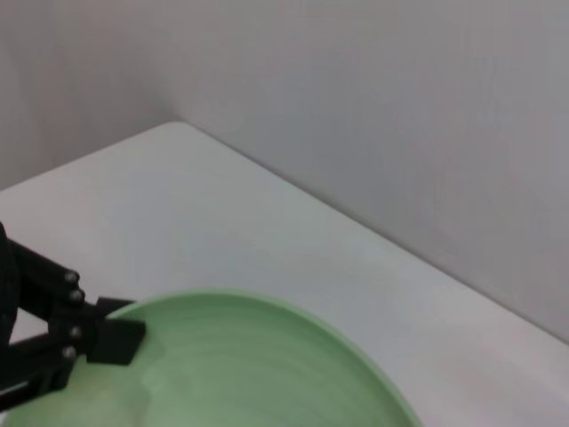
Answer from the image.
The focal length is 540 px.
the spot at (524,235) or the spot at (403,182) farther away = spot at (403,182)
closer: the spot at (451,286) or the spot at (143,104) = spot at (451,286)
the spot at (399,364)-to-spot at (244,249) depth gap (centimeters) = 11
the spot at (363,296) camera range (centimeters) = 47
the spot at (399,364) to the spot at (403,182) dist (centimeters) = 16
